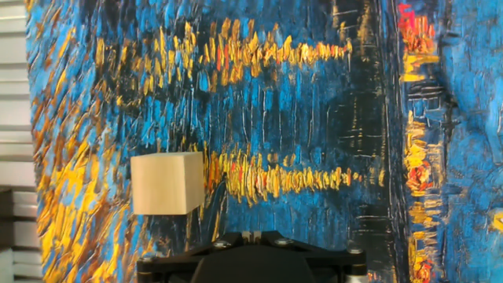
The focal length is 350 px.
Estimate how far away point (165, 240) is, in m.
0.43
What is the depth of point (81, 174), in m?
0.45
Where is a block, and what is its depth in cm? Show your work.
Location: (167, 173)
Edges: (132, 186), (204, 182)
Apparent size = sqrt((204 - 132)**2 + (186 - 182)**2) = 72 px
Actual size ~ 7.9 cm
Depth = focal length * actual size / apparent size = 350 * 7.9 / 72 = 38.4 cm
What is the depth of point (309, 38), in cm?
39.0
